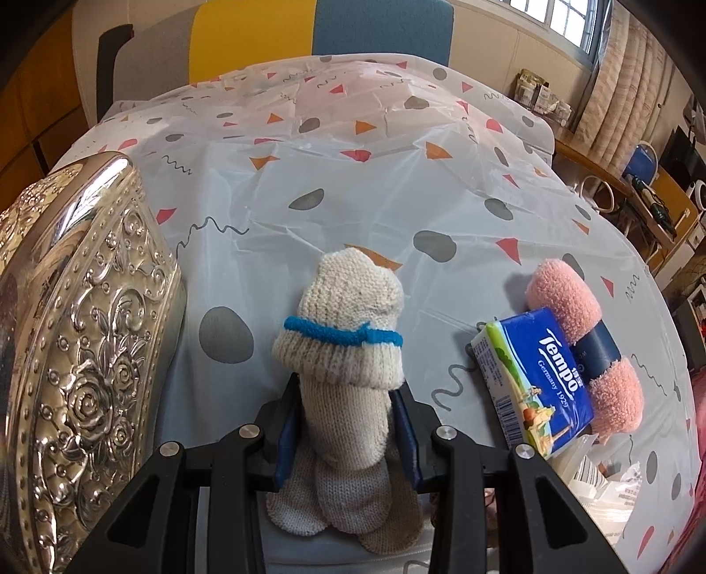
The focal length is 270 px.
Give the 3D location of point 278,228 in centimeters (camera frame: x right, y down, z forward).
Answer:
(-4.6, -5.4, 17.3)

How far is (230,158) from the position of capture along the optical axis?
22.2 centimetres

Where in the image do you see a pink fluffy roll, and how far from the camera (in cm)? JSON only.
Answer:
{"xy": [569, 300], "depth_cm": 12.1}

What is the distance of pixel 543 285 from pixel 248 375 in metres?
0.176

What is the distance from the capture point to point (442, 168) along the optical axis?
0.686 ft

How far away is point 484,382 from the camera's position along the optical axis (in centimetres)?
12.8

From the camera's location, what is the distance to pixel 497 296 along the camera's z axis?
16.0 cm

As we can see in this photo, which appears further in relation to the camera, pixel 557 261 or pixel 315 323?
pixel 557 261

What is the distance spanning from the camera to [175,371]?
0.115 meters

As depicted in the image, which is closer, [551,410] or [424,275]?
[551,410]

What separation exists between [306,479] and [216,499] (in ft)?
0.146

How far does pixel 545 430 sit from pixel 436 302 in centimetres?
9.4

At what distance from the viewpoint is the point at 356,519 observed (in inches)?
3.03

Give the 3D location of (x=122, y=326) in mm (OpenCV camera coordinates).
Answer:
(-82, 6, 74)

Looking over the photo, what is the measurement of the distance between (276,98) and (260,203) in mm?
347

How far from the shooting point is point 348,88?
0.951 feet

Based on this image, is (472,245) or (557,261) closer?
(557,261)

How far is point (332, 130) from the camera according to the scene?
0.278 m
